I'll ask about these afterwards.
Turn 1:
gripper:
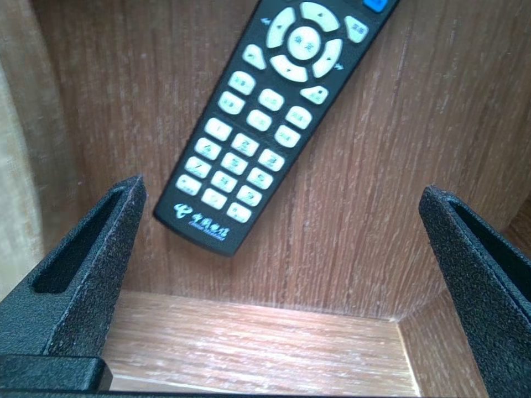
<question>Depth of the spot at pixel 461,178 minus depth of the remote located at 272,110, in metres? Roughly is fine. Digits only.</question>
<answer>0.03</answer>
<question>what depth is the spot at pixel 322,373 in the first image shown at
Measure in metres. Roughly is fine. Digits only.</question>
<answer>0.20</answer>
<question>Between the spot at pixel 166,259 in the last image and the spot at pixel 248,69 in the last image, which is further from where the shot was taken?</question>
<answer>spot at pixel 166,259 in the last image</answer>
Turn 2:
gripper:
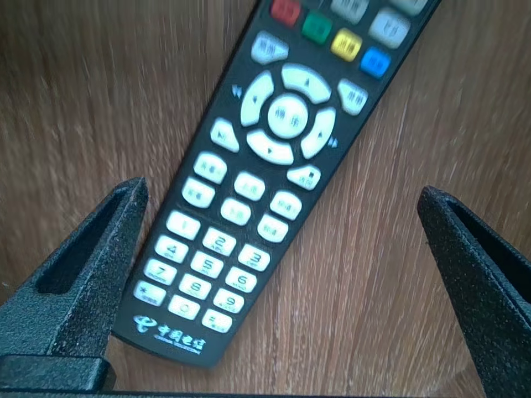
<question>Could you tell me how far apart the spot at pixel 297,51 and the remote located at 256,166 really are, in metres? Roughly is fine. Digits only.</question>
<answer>0.04</answer>
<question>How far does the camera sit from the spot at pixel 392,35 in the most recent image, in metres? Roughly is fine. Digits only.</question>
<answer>0.12</answer>
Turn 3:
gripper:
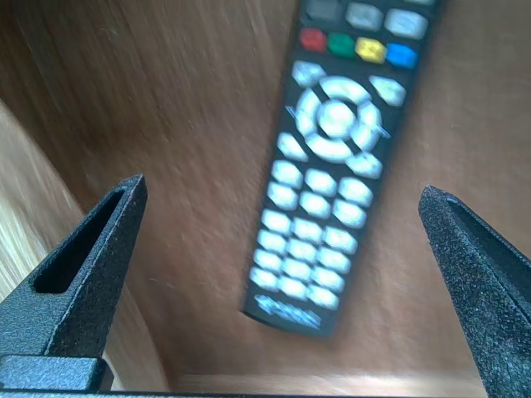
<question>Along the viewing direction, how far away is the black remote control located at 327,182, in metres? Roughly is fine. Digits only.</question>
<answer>0.15</answer>
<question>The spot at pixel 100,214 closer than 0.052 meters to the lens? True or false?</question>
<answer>false</answer>
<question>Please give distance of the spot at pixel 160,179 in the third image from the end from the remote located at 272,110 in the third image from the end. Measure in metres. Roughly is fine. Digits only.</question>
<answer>0.08</answer>
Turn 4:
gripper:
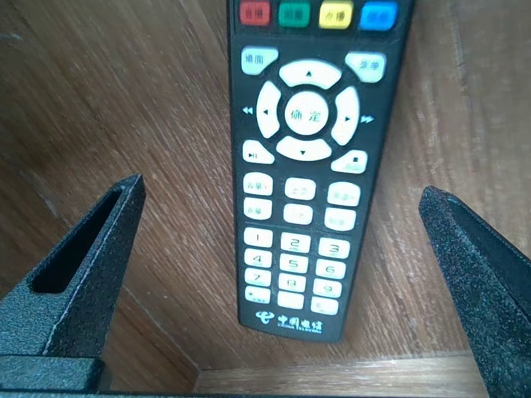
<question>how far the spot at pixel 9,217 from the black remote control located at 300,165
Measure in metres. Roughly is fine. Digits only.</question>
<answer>0.14</answer>
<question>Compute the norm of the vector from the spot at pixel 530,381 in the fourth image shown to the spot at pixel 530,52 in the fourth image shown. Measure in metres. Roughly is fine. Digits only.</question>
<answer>0.10</answer>
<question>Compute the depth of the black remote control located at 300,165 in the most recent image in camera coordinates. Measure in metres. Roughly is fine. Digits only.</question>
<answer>0.12</answer>
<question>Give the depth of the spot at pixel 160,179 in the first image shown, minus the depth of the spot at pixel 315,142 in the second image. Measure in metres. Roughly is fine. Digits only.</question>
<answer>0.08</answer>
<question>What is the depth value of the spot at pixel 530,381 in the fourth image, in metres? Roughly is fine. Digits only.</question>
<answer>0.07</answer>
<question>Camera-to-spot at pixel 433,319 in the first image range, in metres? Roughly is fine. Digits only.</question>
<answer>0.22</answer>
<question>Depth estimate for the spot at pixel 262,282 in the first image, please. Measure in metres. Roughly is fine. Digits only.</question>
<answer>0.23</answer>
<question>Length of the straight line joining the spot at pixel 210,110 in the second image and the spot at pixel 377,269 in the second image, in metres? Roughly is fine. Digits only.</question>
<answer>0.11</answer>
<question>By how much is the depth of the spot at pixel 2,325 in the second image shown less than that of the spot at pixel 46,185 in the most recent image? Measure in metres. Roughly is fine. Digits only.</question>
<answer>0.11</answer>
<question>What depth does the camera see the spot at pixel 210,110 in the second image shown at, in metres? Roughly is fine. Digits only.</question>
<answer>0.12</answer>
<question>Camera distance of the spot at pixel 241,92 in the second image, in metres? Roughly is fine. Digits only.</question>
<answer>0.12</answer>
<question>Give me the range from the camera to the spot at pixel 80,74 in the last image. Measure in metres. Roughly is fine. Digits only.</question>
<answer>0.14</answer>
